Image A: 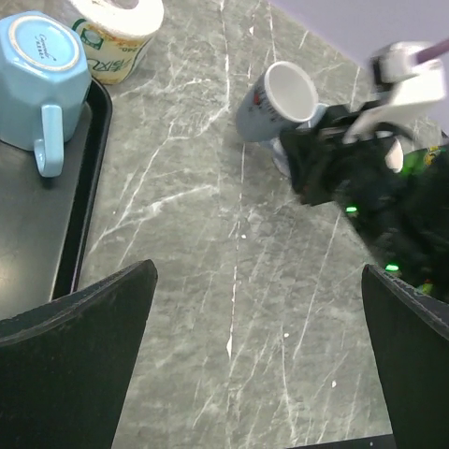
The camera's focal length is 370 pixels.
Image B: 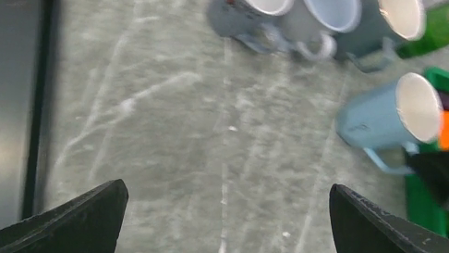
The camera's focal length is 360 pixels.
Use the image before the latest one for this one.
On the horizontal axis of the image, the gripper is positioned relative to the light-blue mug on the right.
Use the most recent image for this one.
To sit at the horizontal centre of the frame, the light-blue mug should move left.
